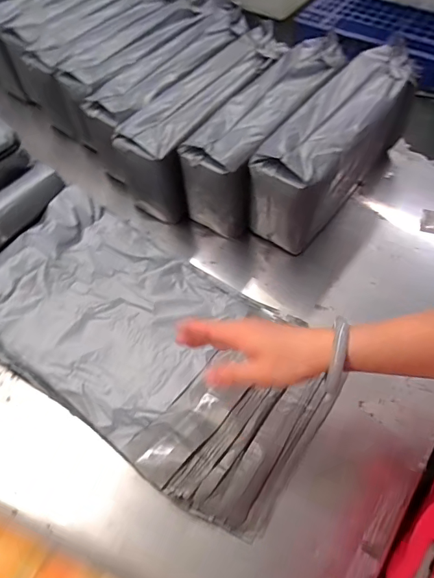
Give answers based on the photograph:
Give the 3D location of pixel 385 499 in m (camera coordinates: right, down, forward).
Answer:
(0.175, 0.218, 0.448)

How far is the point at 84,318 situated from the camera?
0.560 meters

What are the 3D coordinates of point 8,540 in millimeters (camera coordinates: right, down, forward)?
(-161, 194, 334)

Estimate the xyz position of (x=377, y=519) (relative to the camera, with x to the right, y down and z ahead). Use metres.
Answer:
(0.162, 0.232, 0.437)

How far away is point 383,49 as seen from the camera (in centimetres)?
63.9

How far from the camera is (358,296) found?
0.586 m

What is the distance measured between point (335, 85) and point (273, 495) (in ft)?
1.818

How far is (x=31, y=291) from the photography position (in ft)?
1.902

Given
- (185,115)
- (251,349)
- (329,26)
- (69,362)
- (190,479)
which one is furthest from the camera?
(329,26)

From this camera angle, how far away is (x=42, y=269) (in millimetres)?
597

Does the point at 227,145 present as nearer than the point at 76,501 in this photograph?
No

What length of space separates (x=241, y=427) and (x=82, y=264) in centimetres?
31.3

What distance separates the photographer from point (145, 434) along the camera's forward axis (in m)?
0.466

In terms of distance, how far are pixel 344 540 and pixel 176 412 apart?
211mm

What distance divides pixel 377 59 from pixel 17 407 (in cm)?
69.1

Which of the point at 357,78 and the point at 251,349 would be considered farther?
the point at 357,78

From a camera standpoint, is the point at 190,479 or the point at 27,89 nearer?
the point at 190,479

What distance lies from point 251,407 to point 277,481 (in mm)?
81

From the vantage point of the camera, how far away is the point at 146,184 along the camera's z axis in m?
0.636

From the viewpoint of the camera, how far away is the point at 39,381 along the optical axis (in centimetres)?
51.5

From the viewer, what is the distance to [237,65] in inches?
25.55

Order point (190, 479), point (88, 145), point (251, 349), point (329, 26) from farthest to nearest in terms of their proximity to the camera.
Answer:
point (329, 26) > point (88, 145) > point (190, 479) > point (251, 349)

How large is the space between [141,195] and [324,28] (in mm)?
2155
